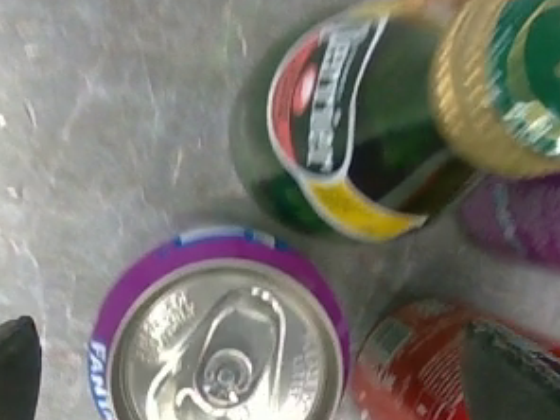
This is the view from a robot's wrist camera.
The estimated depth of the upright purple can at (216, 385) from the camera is 15.7 centimetres.
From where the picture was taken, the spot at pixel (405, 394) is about 22.2 centimetres away.
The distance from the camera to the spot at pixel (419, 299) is 28.4 centimetres.
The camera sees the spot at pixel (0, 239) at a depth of 26.7 centimetres.
